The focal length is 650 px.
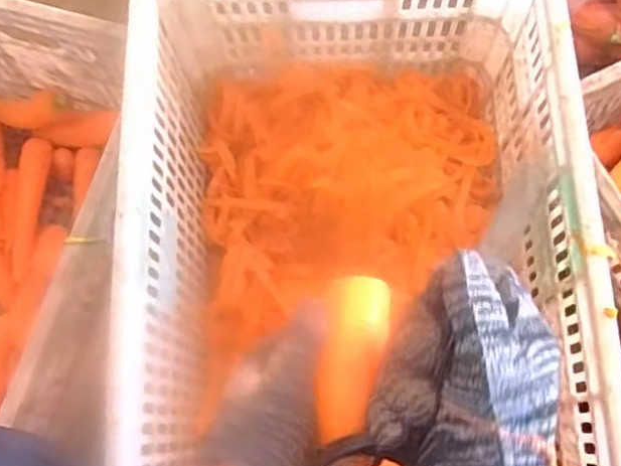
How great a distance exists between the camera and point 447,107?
88.4cm

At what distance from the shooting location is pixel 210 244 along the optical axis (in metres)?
0.867

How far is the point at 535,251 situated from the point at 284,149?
34.0cm

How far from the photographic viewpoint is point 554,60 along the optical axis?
636 millimetres

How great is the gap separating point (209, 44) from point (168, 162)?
198 mm

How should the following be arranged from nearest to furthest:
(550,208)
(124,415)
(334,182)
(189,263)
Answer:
1. (124,415)
2. (550,208)
3. (189,263)
4. (334,182)

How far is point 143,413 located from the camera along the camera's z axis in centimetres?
57.1

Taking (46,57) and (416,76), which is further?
(416,76)

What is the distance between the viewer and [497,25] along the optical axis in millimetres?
795

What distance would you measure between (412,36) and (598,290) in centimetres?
41.6

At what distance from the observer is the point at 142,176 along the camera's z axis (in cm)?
61.8

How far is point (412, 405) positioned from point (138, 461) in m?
0.333

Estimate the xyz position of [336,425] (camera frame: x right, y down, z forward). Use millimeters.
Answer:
(14, 104, 350)

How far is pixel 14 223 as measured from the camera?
0.873 metres

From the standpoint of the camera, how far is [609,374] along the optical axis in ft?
1.765

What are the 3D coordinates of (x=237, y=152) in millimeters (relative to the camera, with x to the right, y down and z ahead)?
(-96, -106, 874)

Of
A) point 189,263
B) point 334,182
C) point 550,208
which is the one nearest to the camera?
point 550,208

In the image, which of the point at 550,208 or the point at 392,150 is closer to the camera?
the point at 550,208

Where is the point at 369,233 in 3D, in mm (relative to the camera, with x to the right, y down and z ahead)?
(76, 0, 824)

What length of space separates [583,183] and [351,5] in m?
0.344

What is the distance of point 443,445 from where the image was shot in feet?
0.978

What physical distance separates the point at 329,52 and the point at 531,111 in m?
0.272

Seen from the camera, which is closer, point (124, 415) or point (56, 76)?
point (124, 415)
